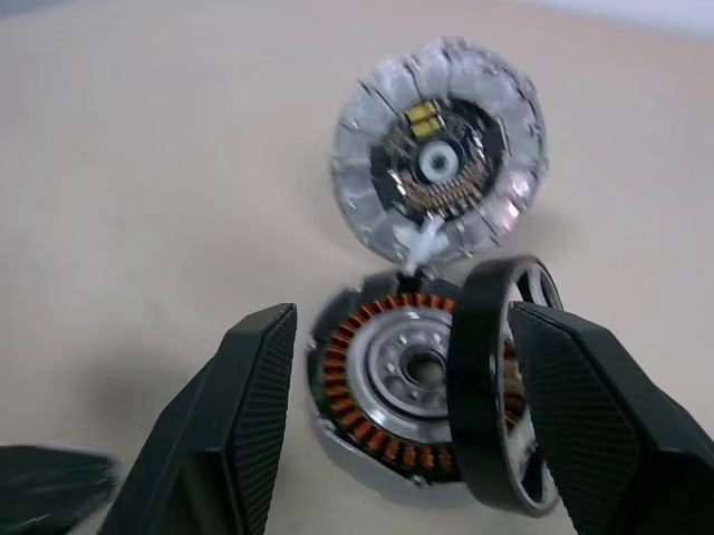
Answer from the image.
Counting pixel rows from the top of the image, which of the motor housing or the lid has the higher row index?
A) the lid
B) the motor housing

B)

Suppose the lid and the spoked rotor were shifted, keeping their distances from the camera, so it looked straight through both. Which would be in front, the spoked rotor or the lid?
A) the lid
B) the spoked rotor

B)

With y measured downward from the top of the image, whose center has the lower y number, the lid or the spoked rotor?
A) the spoked rotor
B) the lid

B)

Suppose a toy car drives from the spoked rotor straight to the photo's right side. Does it have to cross the middle of the photo?
A) no
B) yes

A)

Would cropping away the right half of this picture keep the spoked rotor in view?
A) no
B) yes

A)

